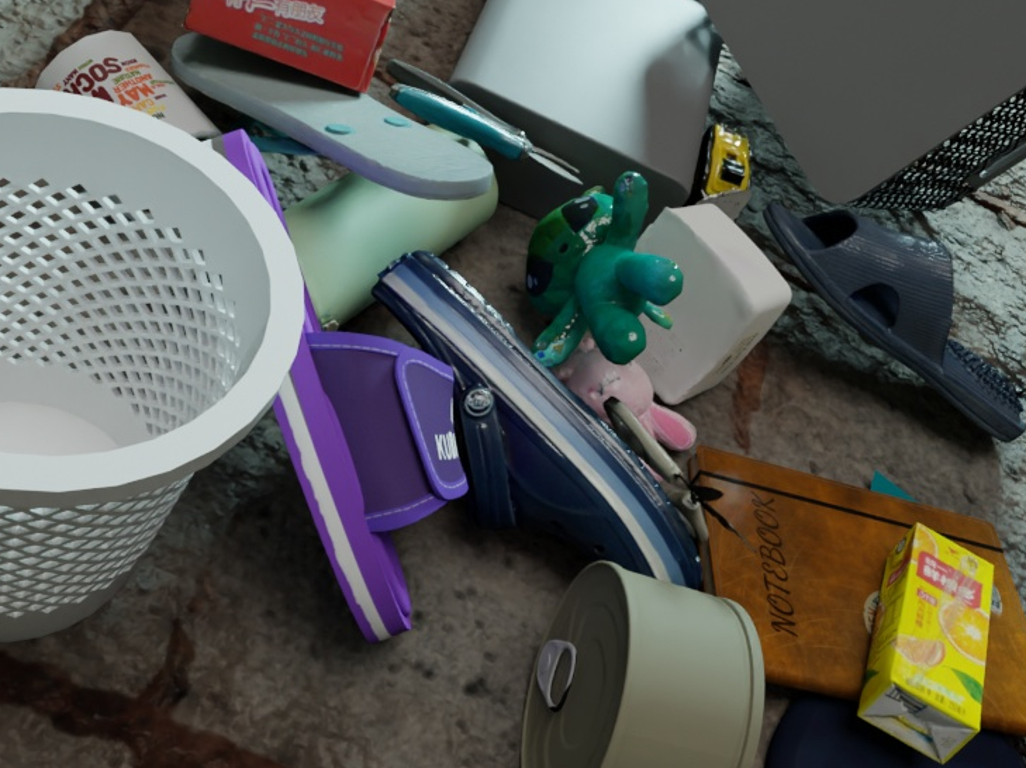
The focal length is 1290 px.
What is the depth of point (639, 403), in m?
0.795
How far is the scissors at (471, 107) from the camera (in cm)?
83.6
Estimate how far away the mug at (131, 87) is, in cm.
78.9
